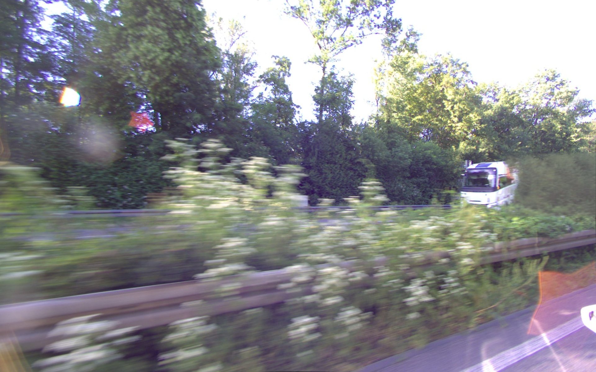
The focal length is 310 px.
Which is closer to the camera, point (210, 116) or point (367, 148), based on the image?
point (210, 116)

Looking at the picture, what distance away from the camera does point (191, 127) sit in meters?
21.1

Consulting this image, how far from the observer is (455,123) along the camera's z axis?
3938cm

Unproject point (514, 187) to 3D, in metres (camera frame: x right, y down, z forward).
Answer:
(14.68, -0.09, 20.98)

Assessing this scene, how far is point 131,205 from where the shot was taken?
16.4 metres

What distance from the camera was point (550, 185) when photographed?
933 inches

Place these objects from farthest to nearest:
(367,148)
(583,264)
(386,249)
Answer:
1. (367,148)
2. (583,264)
3. (386,249)

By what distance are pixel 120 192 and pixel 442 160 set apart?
26.1 metres

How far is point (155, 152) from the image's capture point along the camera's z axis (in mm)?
17477

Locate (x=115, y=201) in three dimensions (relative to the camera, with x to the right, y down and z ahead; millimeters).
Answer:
(-9599, 656, 15860)

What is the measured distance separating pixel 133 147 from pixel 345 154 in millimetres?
15182

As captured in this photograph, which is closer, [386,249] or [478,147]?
[386,249]

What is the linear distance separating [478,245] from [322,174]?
19280 mm

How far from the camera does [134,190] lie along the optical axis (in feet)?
53.9

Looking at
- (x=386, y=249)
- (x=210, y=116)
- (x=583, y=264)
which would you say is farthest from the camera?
(x=210, y=116)

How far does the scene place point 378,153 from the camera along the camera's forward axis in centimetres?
2519

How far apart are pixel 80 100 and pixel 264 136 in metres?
15.3

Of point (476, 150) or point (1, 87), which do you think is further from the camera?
point (476, 150)

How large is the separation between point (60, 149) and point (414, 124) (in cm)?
4089

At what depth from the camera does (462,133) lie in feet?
126

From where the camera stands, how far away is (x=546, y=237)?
17.9 feet

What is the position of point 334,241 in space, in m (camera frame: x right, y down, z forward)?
(0.41, 0.63, 3.70)

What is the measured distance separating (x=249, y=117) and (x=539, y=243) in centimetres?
1576
